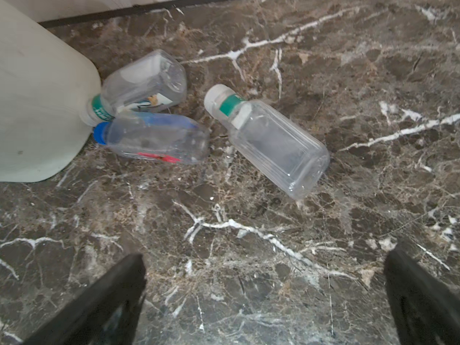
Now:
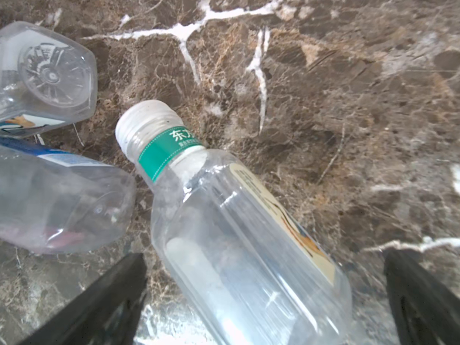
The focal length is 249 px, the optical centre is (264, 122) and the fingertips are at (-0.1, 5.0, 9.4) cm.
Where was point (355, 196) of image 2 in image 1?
[332, 124]
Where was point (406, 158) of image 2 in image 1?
[357, 101]
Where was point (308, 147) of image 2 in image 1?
[306, 103]
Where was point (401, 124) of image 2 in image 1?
[352, 86]
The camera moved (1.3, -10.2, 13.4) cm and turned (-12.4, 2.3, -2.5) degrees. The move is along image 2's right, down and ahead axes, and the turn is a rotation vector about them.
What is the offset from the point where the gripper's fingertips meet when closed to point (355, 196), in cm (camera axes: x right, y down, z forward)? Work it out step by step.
In image 1: (332, 124)
Lens distortion: small
Corrected for the turn = (332, 124) rotated by (12.4, -2.3, 2.5) degrees = (324, 72)
Disparity in y = 72 - 196 = -124 px
Pixels from centre = 72 - 122 = -50 px
Depth = (focal length * move down - pixels from centre * move ahead) / disparity = (249 * (-10.2) - (-50) * 13.4) / (-124) = (-2539.8 - (-670)) / (-124) = -1869.8 / (-124) = 15.1 cm
Right of the camera: about 5.5 cm
Down from the camera: about 4.2 cm
From the fingertips = (right, down, depth) - fingertips = (5.5, 4.2, 15.1) - (-0.1, 5.0, 9.4) = (5.6, -0.8, 5.7) cm
Between the fingers? no
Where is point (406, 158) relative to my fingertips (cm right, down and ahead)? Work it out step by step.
In image 1: (357, 101)
Lens distortion: small
Corrected for the turn = (357, 101) rotated by (12.4, -2.3, 2.5) degrees = (351, 50)
Disparity in y = 50 - 158 = -108 px
Pixels from centre = 50 - 122 = -72 px
Depth = (focal length * move down - pixels from centre * move ahead) / disparity = (249 * (-10.2) - (-72) * 13.4) / (-108) = (-2539.8 - (-964.8)) / (-108) = -1575 / (-108) = 14.6 cm
Right of the camera: about 8.4 cm
Down from the camera: about 1.9 cm
From the fingertips = (right, down, depth) - fingertips = (8.4, 1.9, 14.6) - (-0.1, 5.0, 9.4) = (8.5, -3.1, 5.2) cm
Between the fingers? no
